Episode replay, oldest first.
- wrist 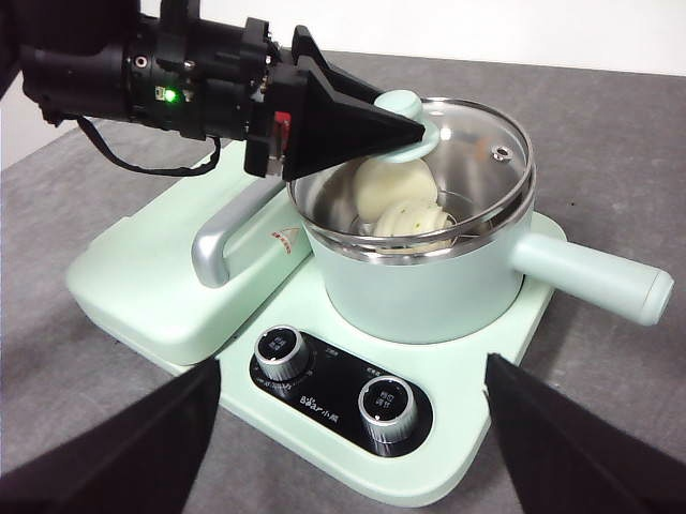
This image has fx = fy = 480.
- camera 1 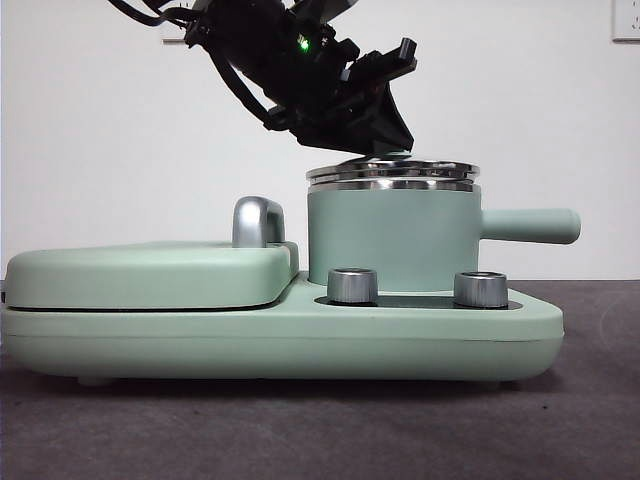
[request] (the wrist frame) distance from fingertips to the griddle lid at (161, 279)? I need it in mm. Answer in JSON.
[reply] {"estimate_mm": 290}
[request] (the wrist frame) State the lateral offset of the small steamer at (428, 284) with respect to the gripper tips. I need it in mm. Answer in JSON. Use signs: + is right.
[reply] {"right_mm": 46}
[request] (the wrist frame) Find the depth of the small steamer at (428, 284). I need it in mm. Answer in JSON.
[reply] {"estimate_mm": 288}
